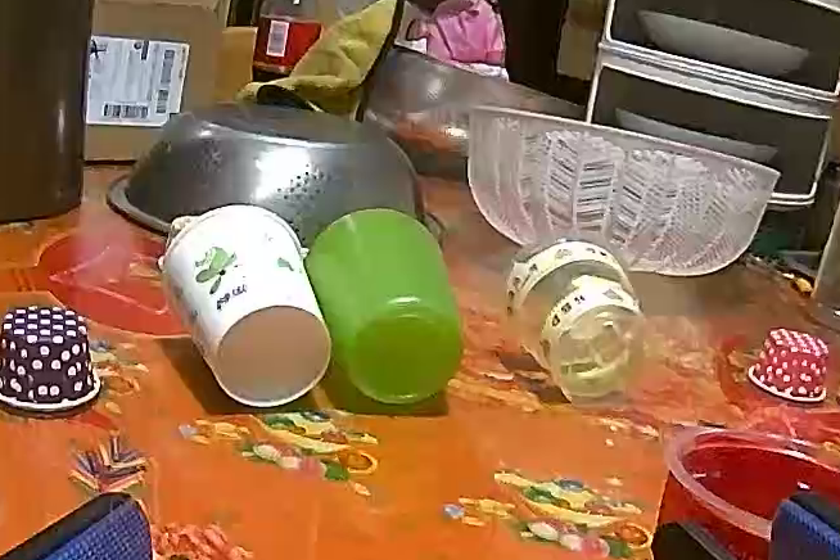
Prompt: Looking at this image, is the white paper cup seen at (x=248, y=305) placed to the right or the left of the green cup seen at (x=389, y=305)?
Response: left

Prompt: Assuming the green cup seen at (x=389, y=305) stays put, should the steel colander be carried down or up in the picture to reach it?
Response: down

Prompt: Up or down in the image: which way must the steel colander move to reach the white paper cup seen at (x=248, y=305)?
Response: down

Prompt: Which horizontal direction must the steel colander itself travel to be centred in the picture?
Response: right

